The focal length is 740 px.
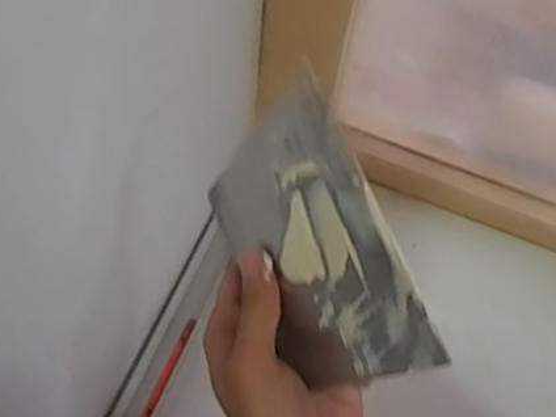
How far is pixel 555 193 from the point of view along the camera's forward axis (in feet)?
2.576

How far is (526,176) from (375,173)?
16.1 centimetres

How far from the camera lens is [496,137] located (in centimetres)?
80.5

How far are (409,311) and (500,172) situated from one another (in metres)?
0.523

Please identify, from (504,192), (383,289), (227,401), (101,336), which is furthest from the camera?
(504,192)

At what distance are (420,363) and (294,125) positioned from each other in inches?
4.74

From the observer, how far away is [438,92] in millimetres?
822

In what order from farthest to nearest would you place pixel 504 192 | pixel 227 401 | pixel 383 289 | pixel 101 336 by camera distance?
pixel 504 192, pixel 101 336, pixel 227 401, pixel 383 289

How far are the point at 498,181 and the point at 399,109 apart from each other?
0.132 m

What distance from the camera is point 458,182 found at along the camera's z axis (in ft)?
2.654

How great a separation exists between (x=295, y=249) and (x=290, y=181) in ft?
0.105

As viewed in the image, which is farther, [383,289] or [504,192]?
[504,192]

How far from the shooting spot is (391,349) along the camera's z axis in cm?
31.2

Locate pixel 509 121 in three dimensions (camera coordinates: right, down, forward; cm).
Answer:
(25.6, -9.7, 81.7)

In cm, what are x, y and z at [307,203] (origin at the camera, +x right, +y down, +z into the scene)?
(1.4, -0.2, 34.1)

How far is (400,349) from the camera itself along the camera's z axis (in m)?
0.309

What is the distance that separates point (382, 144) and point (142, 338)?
326 mm

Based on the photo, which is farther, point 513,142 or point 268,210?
point 513,142

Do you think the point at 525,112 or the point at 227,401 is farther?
the point at 525,112

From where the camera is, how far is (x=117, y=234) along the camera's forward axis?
1.766ft

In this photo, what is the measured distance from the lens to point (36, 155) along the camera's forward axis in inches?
21.79

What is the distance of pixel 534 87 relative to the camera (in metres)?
0.844

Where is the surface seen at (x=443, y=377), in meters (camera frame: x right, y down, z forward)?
(0.164, 0.167, 0.734)
